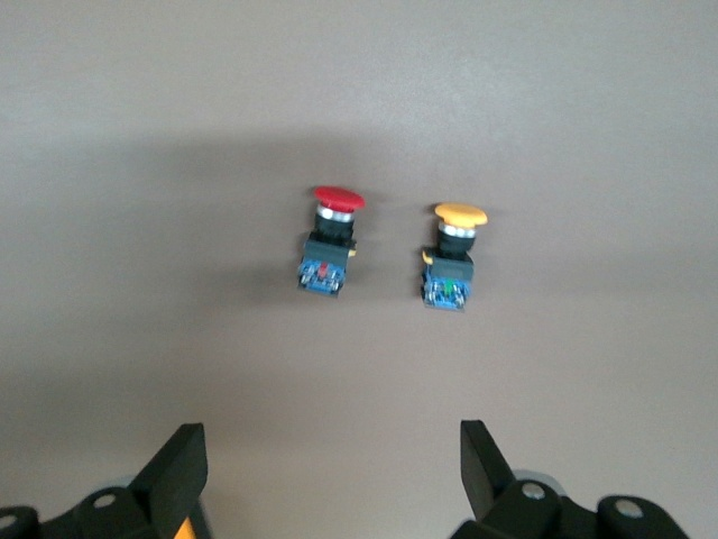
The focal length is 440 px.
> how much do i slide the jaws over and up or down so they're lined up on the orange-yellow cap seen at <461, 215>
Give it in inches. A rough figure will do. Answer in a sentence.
Shift it 3 inches to the right and 3 inches up.
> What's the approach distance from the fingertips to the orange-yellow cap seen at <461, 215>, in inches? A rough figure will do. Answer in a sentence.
I'd say 6 inches.
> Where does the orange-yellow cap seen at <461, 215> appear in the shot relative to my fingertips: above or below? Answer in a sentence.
In the shot, the orange-yellow cap seen at <461, 215> is above the fingertips.
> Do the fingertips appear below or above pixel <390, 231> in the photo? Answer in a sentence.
The fingertips appear below pixel <390, 231> in the photo.
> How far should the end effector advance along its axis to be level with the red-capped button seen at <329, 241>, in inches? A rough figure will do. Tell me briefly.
Roughly 7 inches ahead of the tips.
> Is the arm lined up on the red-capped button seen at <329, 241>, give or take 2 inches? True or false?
false
